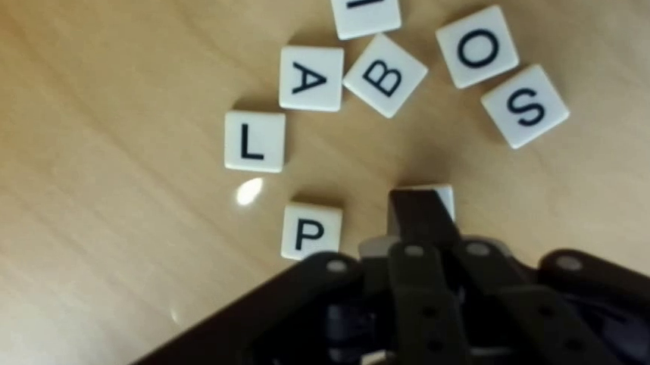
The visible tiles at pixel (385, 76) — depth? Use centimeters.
16.3 cm

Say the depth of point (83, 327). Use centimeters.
20.4 cm

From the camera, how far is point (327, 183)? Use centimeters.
17.8 cm

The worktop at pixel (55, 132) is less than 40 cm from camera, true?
yep

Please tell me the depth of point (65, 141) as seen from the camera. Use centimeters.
18.3 cm

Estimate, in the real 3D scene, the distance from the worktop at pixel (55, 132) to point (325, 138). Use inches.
3.5 in

